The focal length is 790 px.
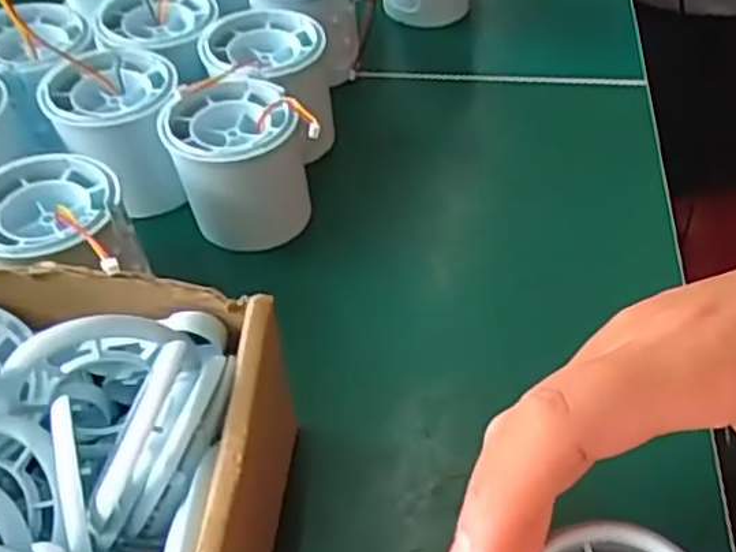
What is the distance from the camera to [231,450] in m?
0.21

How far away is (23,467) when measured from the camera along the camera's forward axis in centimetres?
23.6

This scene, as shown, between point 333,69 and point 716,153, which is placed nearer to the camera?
point 333,69

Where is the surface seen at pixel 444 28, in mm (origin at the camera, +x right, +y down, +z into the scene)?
(49, -142, 486)

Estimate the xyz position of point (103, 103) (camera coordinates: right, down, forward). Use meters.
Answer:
(-0.109, -0.070, 0.373)

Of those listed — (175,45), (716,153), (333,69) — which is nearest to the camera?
(175,45)

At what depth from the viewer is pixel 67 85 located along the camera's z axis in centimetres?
37.1

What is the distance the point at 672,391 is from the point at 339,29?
308 millimetres

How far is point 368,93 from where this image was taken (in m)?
0.45

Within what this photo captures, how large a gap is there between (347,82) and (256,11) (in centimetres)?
6.6

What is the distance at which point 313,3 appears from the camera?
1.366 feet

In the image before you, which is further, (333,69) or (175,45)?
(333,69)

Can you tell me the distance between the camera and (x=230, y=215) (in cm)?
35.0

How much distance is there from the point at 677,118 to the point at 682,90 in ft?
0.08

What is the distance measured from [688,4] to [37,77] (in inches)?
22.43

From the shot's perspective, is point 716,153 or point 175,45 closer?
point 175,45

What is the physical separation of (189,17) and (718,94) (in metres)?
0.50

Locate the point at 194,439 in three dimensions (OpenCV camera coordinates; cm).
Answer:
(-4.5, 4.5, 21.8)

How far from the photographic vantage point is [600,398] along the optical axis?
0.554 feet

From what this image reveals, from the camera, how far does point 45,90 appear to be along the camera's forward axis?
36.3cm

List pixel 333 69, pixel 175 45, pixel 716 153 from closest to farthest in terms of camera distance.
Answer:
pixel 175 45 < pixel 333 69 < pixel 716 153

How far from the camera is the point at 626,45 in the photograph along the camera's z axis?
0.46m
